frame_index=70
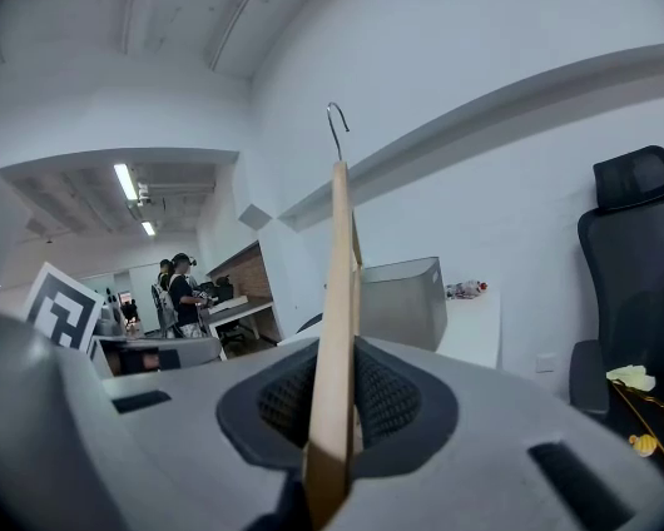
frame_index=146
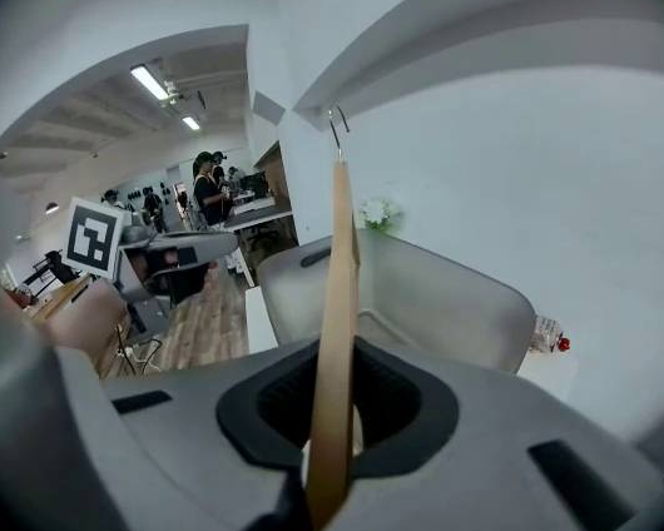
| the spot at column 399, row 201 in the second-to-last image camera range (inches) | 34.3 |
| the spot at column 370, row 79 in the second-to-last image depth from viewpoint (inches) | 24.6 |
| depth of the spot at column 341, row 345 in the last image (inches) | 3.7 |
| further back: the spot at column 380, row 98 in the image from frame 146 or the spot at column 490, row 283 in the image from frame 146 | spot at column 380, row 98 in the image from frame 146 |
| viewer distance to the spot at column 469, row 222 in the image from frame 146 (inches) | 16.4 |
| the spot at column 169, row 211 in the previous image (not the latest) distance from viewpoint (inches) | 152.7 |
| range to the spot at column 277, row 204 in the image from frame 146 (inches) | 83.2 |
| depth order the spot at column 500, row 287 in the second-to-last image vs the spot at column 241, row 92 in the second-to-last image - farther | spot at column 241, row 92 in the second-to-last image |
